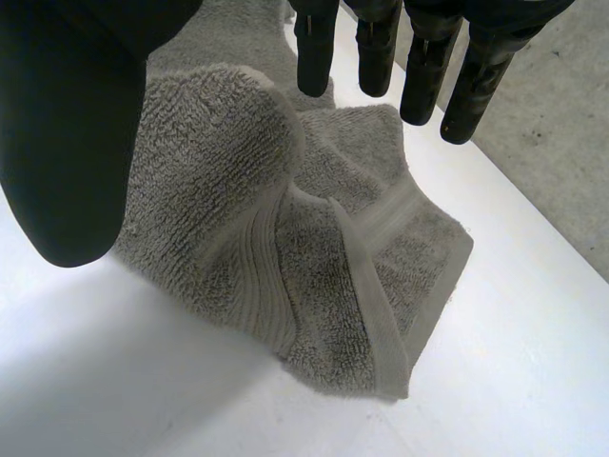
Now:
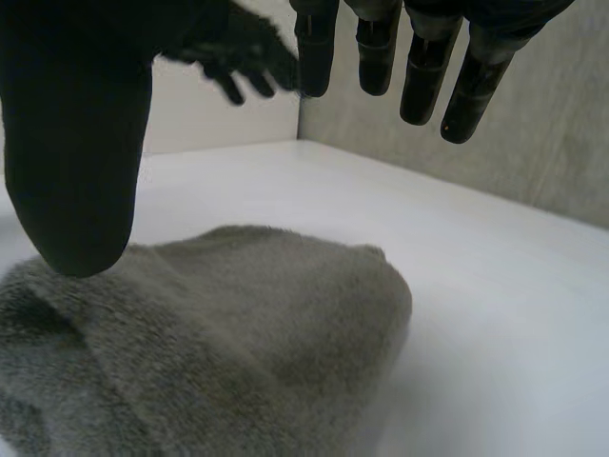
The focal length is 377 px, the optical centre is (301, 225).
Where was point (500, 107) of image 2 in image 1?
[510, 81]
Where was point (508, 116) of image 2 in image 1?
[513, 94]
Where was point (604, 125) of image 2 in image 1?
[589, 134]
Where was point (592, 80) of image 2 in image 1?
[600, 87]
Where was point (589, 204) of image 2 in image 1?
[542, 201]
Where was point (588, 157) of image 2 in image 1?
[562, 159]
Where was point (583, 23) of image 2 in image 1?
out of view
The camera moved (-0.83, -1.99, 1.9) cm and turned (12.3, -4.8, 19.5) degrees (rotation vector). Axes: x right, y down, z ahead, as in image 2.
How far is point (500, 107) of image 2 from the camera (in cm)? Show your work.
Same point in image 1: (510, 81)
Lens distortion: small
Corrected for the turn = (510, 81) rotated by (-12.3, 4.8, -19.5) degrees = (489, 99)
Disparity in x = 489 - 500 = -11 px
Pixels from centre = 489 - 301 = 188 px
Depth = (focal length · move right - pixels from centre · move ahead) / disparity = (377 · (-0.83) - 188 · 1.9) / (-11) = (-312.91 - 357.2) / (-11) = -670.11 / (-11) = 60.9 cm
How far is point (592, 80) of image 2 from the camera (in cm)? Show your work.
Same point in image 1: (600, 87)
Lens distortion: small
Corrected for the turn = (600, 87) rotated by (-12.3, 4.8, -19.5) degrees = (576, 73)
Disparity in x = 576 - 592 = -16 px
Pixels from centre = 576 - 301 = 275 px
Depth = (focal length · move right - pixels from centre · move ahead) / disparity = (377 · (-0.83) - 275 · 1.9) / (-16) = (-312.91 - 522.5) / (-16) = -835.41 / (-16) = 52.2 cm
